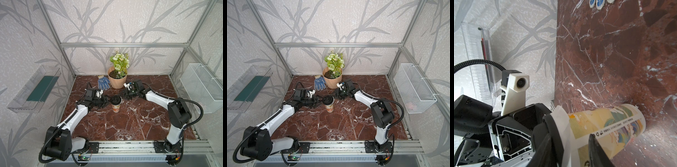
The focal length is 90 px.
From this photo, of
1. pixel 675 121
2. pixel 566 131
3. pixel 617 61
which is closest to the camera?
pixel 566 131

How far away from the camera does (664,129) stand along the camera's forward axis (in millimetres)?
145

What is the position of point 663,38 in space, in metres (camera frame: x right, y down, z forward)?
(0.152, -0.065, 0.138)

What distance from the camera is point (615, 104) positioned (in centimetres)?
22.3

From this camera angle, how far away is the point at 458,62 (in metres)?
0.466

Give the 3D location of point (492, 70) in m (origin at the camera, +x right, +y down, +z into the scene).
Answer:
(-0.388, -0.065, 0.517)

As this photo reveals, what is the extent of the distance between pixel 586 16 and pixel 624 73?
0.693 ft

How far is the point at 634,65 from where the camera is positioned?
0.588ft

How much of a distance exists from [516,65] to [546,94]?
272 millimetres

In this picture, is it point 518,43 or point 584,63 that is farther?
point 518,43

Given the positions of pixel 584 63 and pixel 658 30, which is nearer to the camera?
pixel 658 30

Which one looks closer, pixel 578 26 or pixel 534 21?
pixel 578 26

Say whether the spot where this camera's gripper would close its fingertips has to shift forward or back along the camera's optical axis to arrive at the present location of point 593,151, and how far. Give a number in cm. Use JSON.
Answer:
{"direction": "back", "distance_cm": 2.5}

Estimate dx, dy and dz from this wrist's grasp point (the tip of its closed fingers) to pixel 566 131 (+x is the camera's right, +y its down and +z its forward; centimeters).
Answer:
(-0.4, -0.2, 0.8)

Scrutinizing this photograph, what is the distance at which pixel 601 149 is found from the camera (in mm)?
71

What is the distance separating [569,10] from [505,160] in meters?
0.473

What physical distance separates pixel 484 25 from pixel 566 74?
0.441 metres

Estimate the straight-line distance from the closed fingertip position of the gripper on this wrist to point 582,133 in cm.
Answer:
2.0

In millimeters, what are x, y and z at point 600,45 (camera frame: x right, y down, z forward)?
(96, -95, 252)

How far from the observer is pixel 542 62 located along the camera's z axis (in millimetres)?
618

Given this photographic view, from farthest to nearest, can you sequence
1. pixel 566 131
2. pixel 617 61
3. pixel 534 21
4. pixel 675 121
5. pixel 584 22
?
pixel 534 21, pixel 584 22, pixel 617 61, pixel 675 121, pixel 566 131

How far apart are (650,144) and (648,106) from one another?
64 mm

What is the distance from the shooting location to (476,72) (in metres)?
0.493

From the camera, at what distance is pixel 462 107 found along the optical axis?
18.5 centimetres

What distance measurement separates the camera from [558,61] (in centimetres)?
54.7

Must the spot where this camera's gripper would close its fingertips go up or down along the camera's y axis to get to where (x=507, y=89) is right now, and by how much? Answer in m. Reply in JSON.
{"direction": "up", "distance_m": 0.041}

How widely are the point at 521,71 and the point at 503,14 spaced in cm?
27.3
